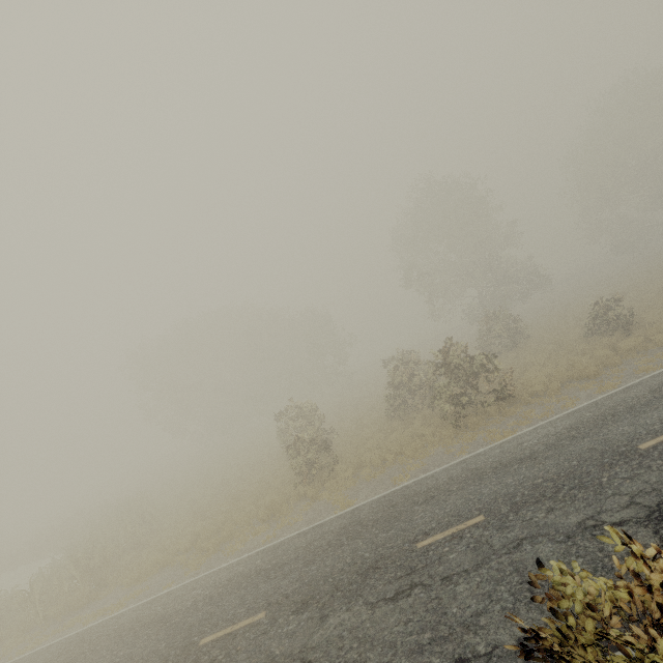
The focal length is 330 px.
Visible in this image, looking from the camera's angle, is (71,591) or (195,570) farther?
(71,591)

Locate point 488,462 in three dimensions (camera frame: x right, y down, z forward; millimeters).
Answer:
(4960, 4142, 10477)

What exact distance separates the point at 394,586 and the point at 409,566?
1.97 ft

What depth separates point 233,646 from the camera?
24.7 ft

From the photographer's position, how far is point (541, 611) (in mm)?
5375

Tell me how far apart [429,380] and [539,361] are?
6.51m

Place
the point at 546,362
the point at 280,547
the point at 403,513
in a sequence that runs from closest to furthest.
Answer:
the point at 403,513
the point at 280,547
the point at 546,362

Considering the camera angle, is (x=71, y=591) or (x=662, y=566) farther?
(x=71, y=591)

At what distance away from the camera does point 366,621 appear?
6.64 meters

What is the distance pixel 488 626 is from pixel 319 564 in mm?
4905

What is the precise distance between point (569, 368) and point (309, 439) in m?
13.0

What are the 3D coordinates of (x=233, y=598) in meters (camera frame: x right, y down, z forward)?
(-2.77, 7.54, 9.38)

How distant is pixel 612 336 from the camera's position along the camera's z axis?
1672cm

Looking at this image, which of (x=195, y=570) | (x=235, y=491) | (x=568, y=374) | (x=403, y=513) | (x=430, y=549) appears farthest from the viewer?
(x=235, y=491)

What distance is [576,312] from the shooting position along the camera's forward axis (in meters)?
26.6

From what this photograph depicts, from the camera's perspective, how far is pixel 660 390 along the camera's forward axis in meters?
10.1

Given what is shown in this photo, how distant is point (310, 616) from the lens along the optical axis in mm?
7391

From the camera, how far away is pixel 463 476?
33.9ft

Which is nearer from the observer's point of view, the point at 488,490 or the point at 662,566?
the point at 662,566

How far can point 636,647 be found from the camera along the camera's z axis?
7.95ft
